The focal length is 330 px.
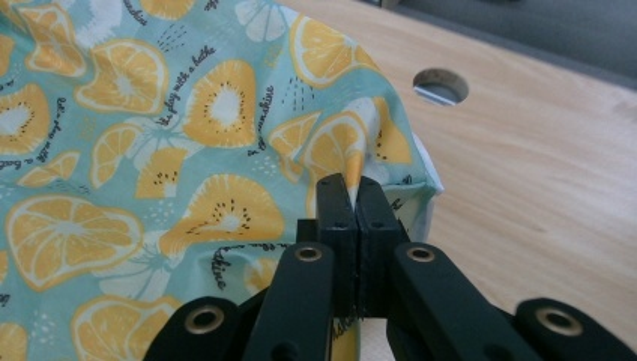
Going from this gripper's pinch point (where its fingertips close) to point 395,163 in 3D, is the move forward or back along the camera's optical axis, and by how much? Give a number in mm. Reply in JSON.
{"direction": "forward", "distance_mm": 26}

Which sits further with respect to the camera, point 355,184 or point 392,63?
point 392,63

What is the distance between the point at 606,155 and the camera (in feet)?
0.813

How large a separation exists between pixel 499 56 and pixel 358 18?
150 millimetres

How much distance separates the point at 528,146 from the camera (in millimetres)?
254

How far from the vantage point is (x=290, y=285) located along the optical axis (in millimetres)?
62

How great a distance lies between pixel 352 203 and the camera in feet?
0.308

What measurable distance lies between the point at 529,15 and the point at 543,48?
21.6 centimetres

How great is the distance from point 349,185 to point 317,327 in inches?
2.25

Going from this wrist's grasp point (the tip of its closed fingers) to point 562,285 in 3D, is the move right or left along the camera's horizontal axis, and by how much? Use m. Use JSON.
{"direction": "right", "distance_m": 0.139}

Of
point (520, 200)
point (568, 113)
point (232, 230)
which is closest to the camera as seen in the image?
point (232, 230)

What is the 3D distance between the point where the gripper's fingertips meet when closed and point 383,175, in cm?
3.2

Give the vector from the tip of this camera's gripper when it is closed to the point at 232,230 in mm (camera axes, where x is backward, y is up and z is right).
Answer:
(-78, -23, -59)

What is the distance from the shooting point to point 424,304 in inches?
2.23

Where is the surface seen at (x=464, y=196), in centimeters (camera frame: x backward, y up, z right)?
(-23.1, -1.1, 10.4)

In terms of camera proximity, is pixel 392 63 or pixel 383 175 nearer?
pixel 383 175

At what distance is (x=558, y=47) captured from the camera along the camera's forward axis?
1.227m

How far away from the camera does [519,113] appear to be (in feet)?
0.899

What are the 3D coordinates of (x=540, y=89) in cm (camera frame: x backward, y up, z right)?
(-28.9, 8.1, 19.8)

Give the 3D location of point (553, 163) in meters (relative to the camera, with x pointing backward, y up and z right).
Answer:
(-0.245, 0.013, 0.178)

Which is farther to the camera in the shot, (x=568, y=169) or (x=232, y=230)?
(x=568, y=169)

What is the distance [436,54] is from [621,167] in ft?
0.577

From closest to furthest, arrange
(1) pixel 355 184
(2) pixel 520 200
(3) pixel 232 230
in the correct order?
(1) pixel 355 184
(3) pixel 232 230
(2) pixel 520 200

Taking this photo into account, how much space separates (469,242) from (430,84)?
0.521 feet

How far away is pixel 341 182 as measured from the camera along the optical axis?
10.9cm

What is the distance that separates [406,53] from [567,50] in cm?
128.3

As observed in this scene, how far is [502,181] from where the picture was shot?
23.7cm
